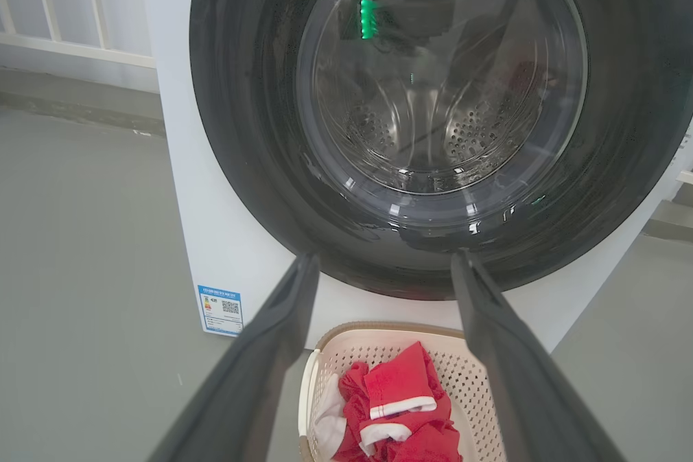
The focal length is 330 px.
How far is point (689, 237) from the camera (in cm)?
130.7
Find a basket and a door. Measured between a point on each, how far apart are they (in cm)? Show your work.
Basket: pixel (370, 327), depth: about 52.3 cm
Door: pixel (233, 106), depth: about 33.9 cm
Difference in the image plane: about 31.0 cm
Depth difference = 52.3 - 33.9 = 18.4 cm
Total distance = sqrt(difference in the image plane^2 + depth difference^2) = sqrt(31.0^2 + 18.4^2) = 36.0 cm
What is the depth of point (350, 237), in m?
0.424
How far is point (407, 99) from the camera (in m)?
0.398
